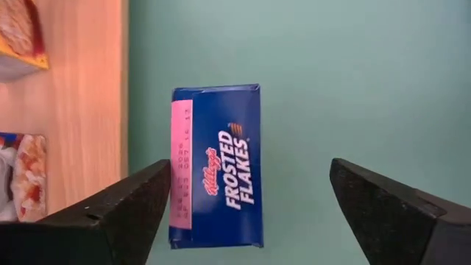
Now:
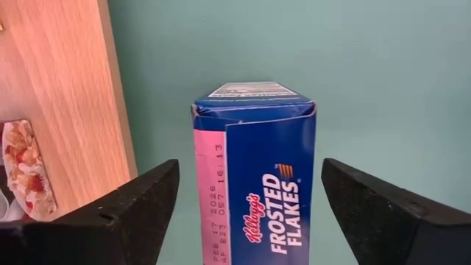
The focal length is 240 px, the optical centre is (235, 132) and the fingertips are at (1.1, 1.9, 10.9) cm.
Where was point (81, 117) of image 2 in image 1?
[90, 135]
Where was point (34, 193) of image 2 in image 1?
[30, 201]
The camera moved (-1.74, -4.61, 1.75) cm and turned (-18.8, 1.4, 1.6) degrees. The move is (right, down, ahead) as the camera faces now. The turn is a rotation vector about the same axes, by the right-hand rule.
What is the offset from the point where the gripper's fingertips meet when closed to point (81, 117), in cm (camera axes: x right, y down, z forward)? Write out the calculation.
Match in image 1: (90, 135)
Lens distortion: small
Without the rotation = (90, 135) rotated by (18.8, -1.4, -1.6) degrees = (73, 58)
Shift in y = 58 - 117 = -59 px
Pixels from centre = 58 - 132 = -74 px
Depth = (focal length * move down - pixels from centre * move ahead) / shift = (240 * (-4.61) - (-74) * 1.75) / (-59) = (-1106.4 - (-129.5)) / (-59) = -976.9 / (-59) = 16.6 cm
Right of the camera: about -10.8 cm
Down from the camera: about -1.1 cm
Offset = (right, down, depth) - fingertips = (-10.8, -1.1, 16.6) - (1.1, 1.9, 10.9) = (-11.9, -3.0, 5.7) cm
Between the fingers? no
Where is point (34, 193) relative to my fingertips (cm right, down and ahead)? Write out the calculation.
Match in image 1: (30, 201)
Lens distortion: small
Without the rotation = (30, 201) rotated by (18.8, -1.4, -1.6) degrees = (30, 127)
Shift in y = 127 - 193 = -66 px
Pixels from centre = 127 - 132 = -5 px
Depth = (focal length * move down - pixels from centre * move ahead) / shift = (240 * (-4.61) - (-5) * 1.75) / (-66) = (-1106.4 - (-8.75)) / (-66) = -1097.65 / (-66) = 16.6 cm
Right of the camera: about -14.1 cm
Down from the camera: about 4.3 cm
Offset = (right, down, depth) - fingertips = (-14.1, 4.3, 16.6) - (1.1, 1.9, 10.9) = (-15.2, 2.4, 5.7) cm
Between the fingers? no
